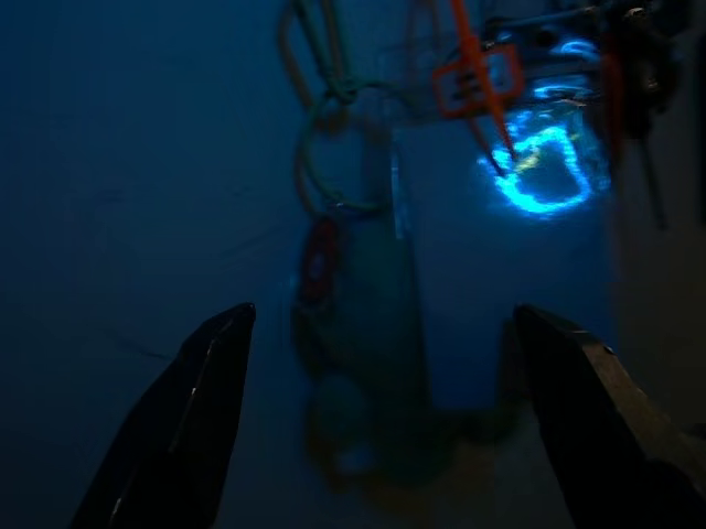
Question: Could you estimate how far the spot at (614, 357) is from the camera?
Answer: 0.079 meters

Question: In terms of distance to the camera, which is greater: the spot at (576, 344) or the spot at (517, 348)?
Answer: the spot at (517, 348)

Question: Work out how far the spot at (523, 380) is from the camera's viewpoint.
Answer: 0.102 meters

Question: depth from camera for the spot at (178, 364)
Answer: 0.082 meters

